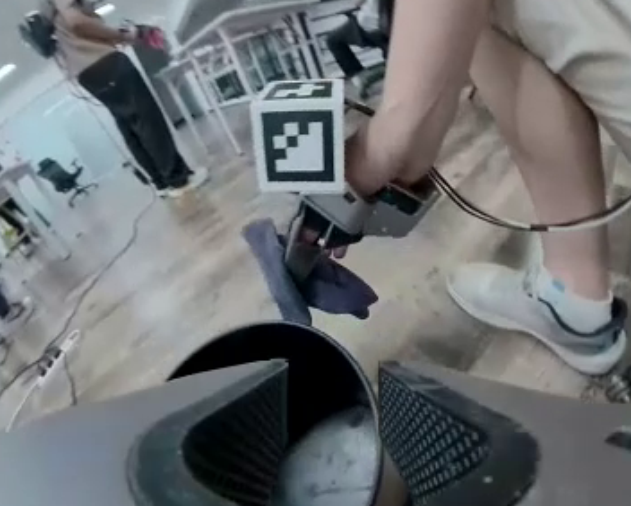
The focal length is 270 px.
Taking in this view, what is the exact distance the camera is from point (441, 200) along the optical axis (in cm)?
69.6

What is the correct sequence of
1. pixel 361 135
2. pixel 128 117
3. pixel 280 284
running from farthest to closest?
pixel 128 117
pixel 280 284
pixel 361 135

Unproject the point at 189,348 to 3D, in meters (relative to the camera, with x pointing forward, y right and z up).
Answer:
(0.627, -0.310, -0.238)

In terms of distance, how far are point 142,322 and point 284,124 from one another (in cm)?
84.0

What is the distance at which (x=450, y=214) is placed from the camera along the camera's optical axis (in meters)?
0.643

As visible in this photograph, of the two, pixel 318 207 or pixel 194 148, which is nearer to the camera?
pixel 318 207

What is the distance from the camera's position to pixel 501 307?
387 mm

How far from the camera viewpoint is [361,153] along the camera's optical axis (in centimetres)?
20.4

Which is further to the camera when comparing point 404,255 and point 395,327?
point 404,255

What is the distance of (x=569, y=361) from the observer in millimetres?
298

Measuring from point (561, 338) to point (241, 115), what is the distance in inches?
135.56

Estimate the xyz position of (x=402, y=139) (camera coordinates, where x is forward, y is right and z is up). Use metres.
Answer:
(0.191, 0.067, 0.088)

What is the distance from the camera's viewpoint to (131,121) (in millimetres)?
1212

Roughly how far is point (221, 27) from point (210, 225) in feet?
3.269

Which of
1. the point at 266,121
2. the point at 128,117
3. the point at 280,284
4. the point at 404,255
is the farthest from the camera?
the point at 128,117

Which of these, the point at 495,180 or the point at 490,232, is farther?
the point at 495,180

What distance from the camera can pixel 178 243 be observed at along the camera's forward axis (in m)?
1.068

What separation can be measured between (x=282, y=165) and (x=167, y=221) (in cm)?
133.1

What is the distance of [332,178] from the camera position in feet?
0.628

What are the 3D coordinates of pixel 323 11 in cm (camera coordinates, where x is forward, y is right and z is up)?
(233.7, 4.5, 265.3)

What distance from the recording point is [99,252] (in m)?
1.389

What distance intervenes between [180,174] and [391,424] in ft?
5.582

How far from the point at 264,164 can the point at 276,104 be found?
0.044 metres
